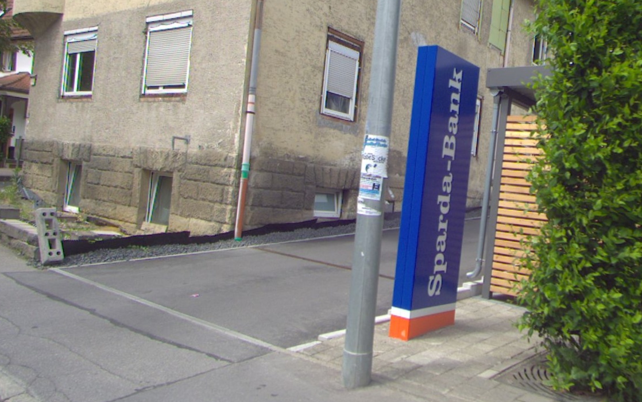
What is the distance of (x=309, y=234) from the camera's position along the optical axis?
433 inches

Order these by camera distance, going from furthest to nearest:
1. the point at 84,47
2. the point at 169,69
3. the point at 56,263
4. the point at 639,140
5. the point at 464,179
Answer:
the point at 84,47 → the point at 169,69 → the point at 56,263 → the point at 464,179 → the point at 639,140

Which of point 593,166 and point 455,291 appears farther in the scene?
point 455,291

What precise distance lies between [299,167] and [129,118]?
12.9 ft

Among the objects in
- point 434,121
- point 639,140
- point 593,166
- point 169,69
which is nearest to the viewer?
point 639,140

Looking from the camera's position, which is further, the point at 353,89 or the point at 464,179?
the point at 353,89

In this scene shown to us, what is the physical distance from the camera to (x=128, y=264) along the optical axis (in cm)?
815

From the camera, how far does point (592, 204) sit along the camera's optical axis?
12.2ft

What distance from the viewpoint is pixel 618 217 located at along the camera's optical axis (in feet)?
11.9

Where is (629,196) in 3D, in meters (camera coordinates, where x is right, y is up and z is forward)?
(2.06, 0.03, 3.53)

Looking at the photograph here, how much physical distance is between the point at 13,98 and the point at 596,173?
28300 mm

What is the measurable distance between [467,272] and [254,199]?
4039 millimetres

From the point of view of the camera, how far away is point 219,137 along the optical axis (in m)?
10.3

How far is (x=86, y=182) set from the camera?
1353cm

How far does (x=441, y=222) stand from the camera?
5.04 meters

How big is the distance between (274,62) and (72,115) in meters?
6.16

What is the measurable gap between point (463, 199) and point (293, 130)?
19.5 ft

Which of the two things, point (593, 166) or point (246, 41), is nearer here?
point (593, 166)

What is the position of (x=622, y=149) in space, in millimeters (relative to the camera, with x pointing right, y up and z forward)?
(1992, 331, 3506)

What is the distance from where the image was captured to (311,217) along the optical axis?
11.3m

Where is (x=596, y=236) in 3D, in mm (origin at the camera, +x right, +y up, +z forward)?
(1896, -234, 3676)

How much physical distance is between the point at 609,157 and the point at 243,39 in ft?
25.0

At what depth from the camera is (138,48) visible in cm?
1227
